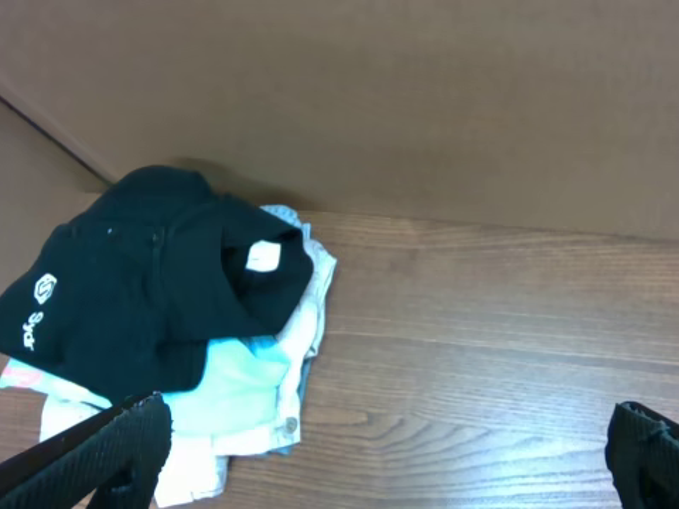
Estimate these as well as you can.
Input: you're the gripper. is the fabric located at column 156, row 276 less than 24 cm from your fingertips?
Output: no
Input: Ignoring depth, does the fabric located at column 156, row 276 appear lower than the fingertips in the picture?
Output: no
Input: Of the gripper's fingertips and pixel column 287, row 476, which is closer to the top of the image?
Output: the gripper's fingertips
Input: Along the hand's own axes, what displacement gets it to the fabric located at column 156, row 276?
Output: 19.3 cm left, 10.8 cm down, 25.8 cm forward
